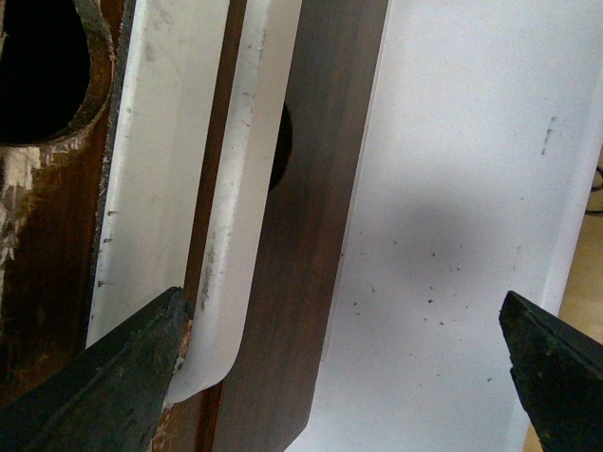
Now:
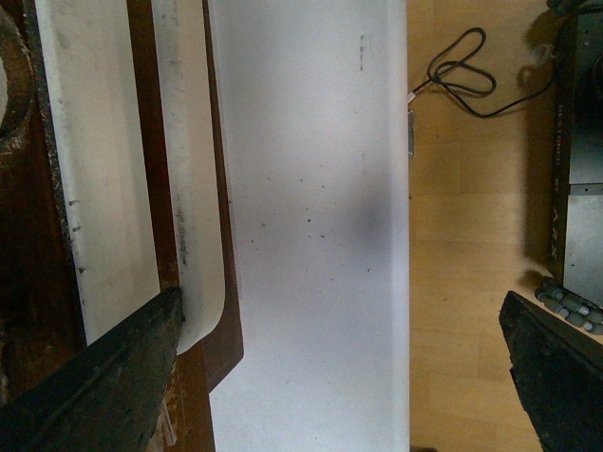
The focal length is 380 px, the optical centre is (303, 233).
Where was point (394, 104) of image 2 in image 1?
[573, 201]
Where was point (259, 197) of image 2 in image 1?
[378, 258]
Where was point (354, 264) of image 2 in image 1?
[472, 367]
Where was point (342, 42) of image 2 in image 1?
[526, 118]
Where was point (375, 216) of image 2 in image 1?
hidden
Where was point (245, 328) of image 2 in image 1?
[318, 395]
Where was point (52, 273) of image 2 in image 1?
moved
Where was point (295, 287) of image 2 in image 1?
[391, 370]
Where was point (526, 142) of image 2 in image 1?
out of view
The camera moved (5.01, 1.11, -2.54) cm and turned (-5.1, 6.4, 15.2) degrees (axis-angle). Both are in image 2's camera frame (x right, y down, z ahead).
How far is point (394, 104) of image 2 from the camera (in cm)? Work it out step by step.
Match in image 1: (573, 201)
Lens distortion: small
With the camera's turn undone = (573, 201) rotated by (5.1, -6.4, -15.2) degrees = (497, 109)
Disparity in x = 497 - 394 = 103 px
Pixels from centre = 497 - 303 = 194 px
Depth = (focal length × move right - pixels from centre × move ahead) / disparity = (380 × 5.01 - 194 × (-2.54)) / 103 = (1903.8 - (-492.76)) / 103 = 2396.56 / 103 = 23.3 cm
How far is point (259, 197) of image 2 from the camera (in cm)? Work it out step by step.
Match in image 1: (378, 258)
Lens distortion: small
With the camera's turn undone = (378, 258) rotated by (5.1, -6.4, -15.2) degrees = (335, 210)
Disparity in x = 335 - 259 = 76 px
Pixels from centre = 335 - 303 = 32 px
Depth = (focal length × move right - pixels from centre × move ahead) / disparity = (380 × 5.01 - 32 × (-2.54)) / 76 = (1903.8 - (-81.28)) / 76 = 1985.08 / 76 = 26.1 cm
